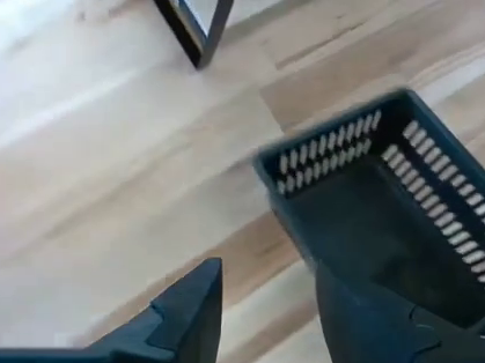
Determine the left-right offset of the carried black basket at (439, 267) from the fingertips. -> 13.9 centimeters to the right
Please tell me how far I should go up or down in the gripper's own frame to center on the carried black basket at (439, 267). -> 8.1 centimeters down
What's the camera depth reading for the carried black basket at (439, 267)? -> roughly 28.3 centimeters
